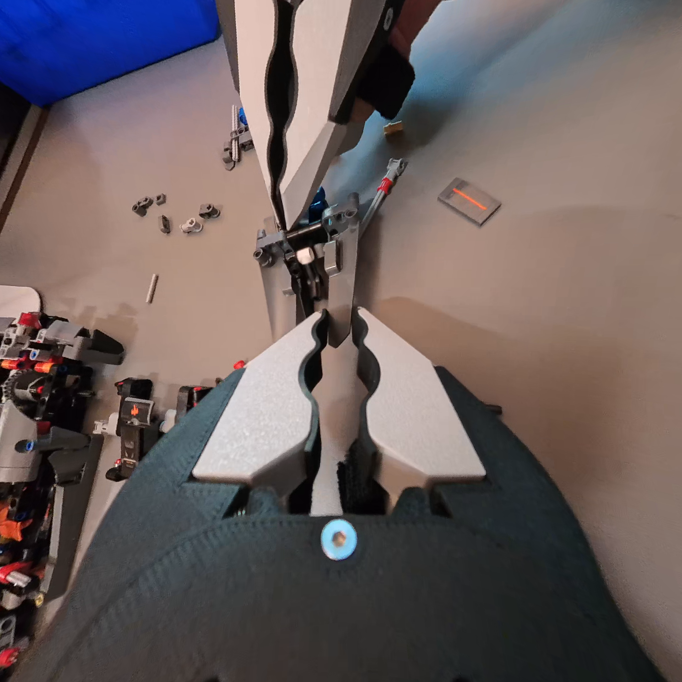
[INFO] the surface at <110, 419> depth estimate: 19.6 centimeters.
[INFO] the surface at <558, 187> depth estimate: 15.6 centimeters.
[INFO] the surface at <18, 488> depth estimate: 18.7 centimeters.
[INFO] the surface at <128, 266> depth estimate: 24.4 centimeters.
[INFO] the surface at <362, 256> depth estimate: 18.2 centimeters.
[INFO] the surface at <236, 460> depth estimate: 6.6 centimeters.
[INFO] point-to-point distance the surface at <236, 460>–the surface at <128, 266>: 25.4 centimeters.
[INFO] 3D distance between the surface at <110, 419> and the surface at <163, 210>: 17.4 centimeters.
